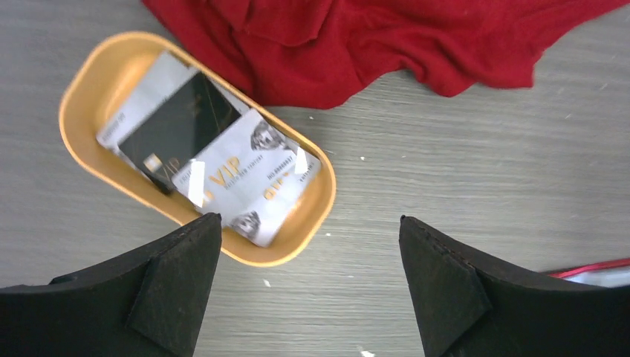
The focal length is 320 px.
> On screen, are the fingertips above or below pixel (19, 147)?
In the photo, the fingertips are below pixel (19, 147).
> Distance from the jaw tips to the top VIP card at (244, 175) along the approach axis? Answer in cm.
Approximately 8 centimetres.
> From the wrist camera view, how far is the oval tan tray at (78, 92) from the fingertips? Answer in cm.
18 centimetres away.
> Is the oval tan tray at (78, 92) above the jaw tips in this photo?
Yes.
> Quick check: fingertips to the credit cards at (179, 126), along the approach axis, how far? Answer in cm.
Something like 10 centimetres.
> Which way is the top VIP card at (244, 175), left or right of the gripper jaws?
Easy: left.
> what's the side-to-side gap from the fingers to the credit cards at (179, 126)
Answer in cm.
About 10 centimetres to the left, I think.
